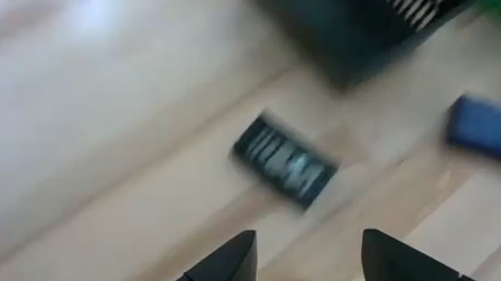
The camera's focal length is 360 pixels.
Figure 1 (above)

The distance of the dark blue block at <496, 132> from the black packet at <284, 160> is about 14 cm.
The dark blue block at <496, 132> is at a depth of 24 cm.
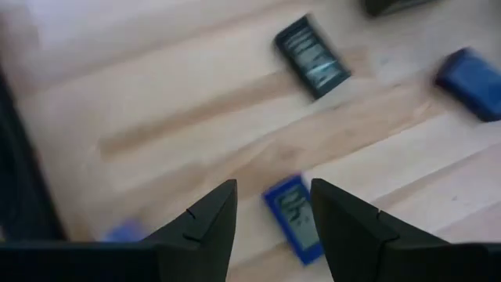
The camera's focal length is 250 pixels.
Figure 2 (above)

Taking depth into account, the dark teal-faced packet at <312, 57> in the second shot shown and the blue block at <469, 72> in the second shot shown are 13 cm apart.
